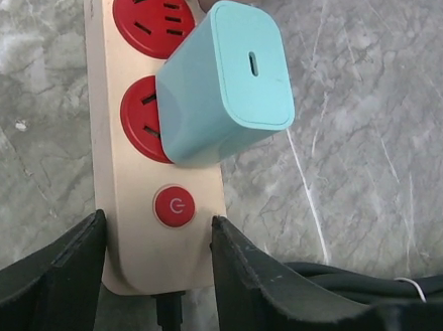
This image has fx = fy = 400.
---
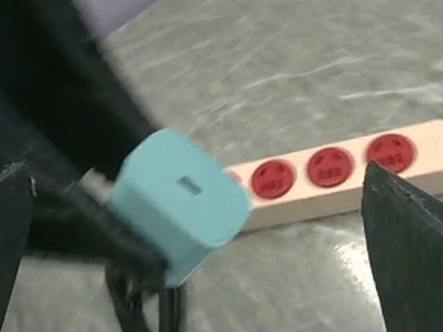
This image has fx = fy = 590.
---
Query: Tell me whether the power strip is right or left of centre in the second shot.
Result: right
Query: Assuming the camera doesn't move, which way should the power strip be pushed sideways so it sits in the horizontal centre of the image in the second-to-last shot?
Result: right
